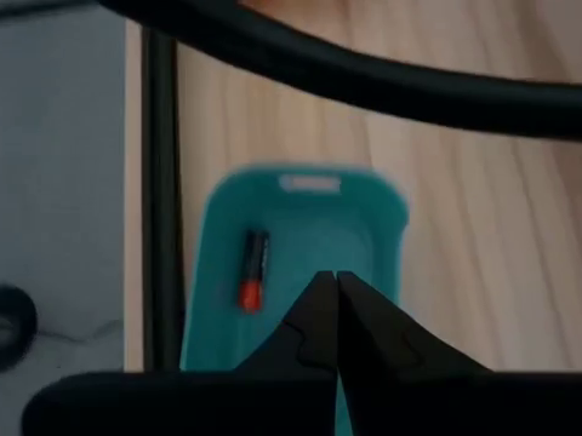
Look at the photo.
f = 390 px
Operator: Determine whether pixel <102, 145> or pixel <446, 222> is closer to the camera.
Robot: Between pixel <102, 145> and pixel <446, 222>, the one that comes first in depth is pixel <446, 222>.
Operator: Range to pixel <330, 127> in cm?
Robot: From the lens, pixel <330, 127> is about 25.1 cm away.
Operator: Find the difference in distance from the camera, pixel <26, 248> versus pixel <511, 153>. I need it in cm.
Robot: From the camera, pixel <26, 248> is more distant than pixel <511, 153> by 74.2 cm.
Operator: How far do you reckon pixel <446, 222> is from pixel <511, 153> in cm?
Robot: A string stretched from pixel <446, 222> to pixel <511, 153> would measure 5.9 cm.
Operator: For this image, determine the depth of pixel <190, 264>. I need it in cm.
Robot: Along the camera's viewing axis, pixel <190, 264> is 23.6 cm out.
Operator: Camera distance of pixel <505, 166> in cm?
Robot: Looking through the camera, pixel <505, 166> is about 23.4 cm away.
